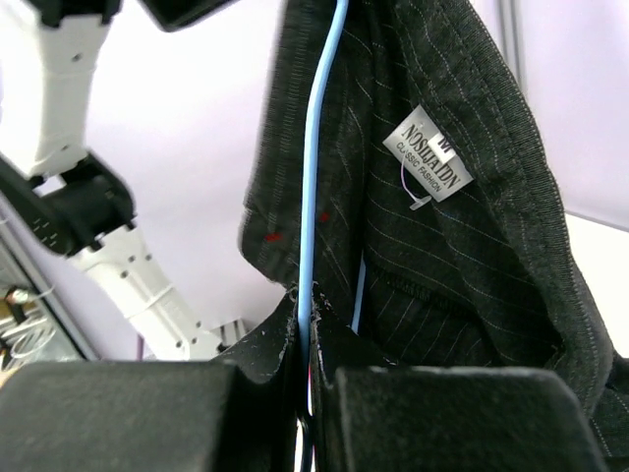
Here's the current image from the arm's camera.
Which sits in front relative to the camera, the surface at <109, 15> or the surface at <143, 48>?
The surface at <109, 15>.
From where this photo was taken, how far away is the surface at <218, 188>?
72.2cm.
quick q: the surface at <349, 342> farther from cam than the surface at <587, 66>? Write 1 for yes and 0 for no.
0
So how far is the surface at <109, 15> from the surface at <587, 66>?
75.8cm.
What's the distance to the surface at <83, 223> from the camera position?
38.9cm.
